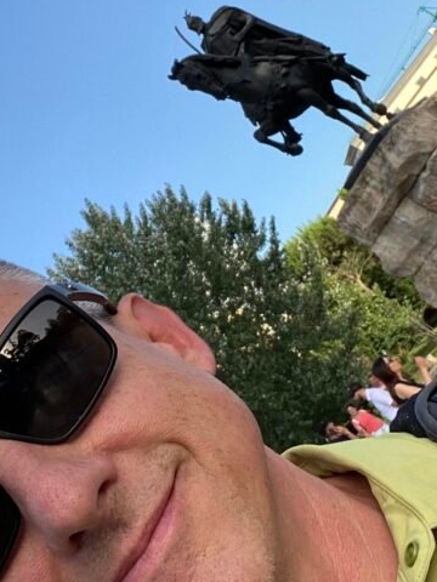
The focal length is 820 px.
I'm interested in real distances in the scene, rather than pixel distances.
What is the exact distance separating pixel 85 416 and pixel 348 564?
0.75m

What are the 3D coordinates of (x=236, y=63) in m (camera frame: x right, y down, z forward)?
(0.25, -3.17, 11.14)

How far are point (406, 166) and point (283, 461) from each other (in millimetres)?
9378

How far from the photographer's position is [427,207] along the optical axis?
11083 mm

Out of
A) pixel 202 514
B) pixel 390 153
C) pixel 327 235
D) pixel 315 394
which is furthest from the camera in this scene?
pixel 327 235

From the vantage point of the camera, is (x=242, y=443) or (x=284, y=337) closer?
(x=242, y=443)

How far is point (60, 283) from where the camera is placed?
2244 millimetres

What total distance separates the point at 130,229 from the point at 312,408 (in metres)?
6.04

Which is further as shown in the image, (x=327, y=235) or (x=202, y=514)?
(x=327, y=235)

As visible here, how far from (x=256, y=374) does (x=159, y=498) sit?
57.3 feet

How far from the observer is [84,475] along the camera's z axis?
6.05ft

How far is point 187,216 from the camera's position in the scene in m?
20.2

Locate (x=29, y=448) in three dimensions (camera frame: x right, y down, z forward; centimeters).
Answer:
(-44, 36, 193)

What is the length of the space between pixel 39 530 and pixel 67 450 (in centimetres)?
18

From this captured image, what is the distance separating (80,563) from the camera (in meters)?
1.86

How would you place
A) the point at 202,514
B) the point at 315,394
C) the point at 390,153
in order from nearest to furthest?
the point at 202,514, the point at 390,153, the point at 315,394

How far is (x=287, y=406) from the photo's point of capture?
19168 millimetres

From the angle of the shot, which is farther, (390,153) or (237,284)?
(237,284)

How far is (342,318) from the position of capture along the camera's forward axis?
20.7m

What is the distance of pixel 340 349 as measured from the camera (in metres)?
20.1

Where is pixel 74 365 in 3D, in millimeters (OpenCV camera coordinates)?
(-353, 180, 2019)

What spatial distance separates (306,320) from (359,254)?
14.7 m

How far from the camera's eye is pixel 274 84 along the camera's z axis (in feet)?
35.6
